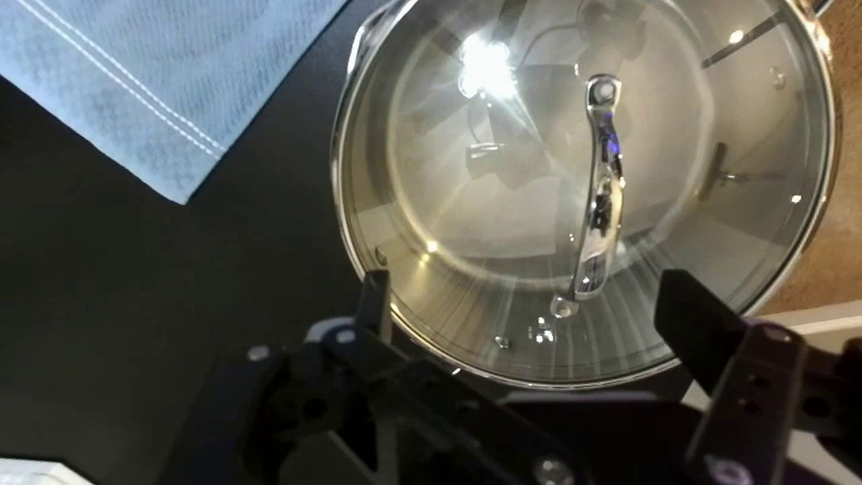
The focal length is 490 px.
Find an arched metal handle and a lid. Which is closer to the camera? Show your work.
Arched metal handle: at (600, 233), depth ≈ 19.8 cm
Lid: at (516, 108), depth ≈ 34.9 cm
Comparison: 19.8 < 34.9
Closer to the camera: arched metal handle
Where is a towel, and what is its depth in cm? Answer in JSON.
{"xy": [157, 73], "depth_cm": 35.2}
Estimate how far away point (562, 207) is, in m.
0.37
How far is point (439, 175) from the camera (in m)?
0.37
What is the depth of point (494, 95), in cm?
34.7
